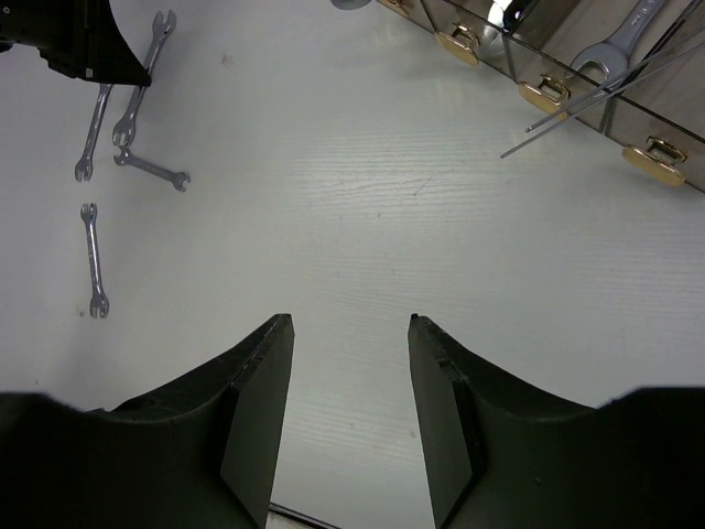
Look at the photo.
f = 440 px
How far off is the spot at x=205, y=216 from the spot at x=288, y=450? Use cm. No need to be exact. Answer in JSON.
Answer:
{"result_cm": 25}
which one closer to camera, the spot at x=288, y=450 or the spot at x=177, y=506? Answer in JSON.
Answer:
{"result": "spot at x=177, y=506"}
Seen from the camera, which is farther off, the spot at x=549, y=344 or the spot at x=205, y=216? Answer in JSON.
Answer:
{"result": "spot at x=205, y=216"}
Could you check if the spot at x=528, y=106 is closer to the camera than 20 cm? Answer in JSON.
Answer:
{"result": false}
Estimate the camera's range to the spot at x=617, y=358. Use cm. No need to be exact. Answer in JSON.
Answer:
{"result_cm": 29}
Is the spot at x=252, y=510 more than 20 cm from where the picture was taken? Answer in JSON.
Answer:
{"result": false}
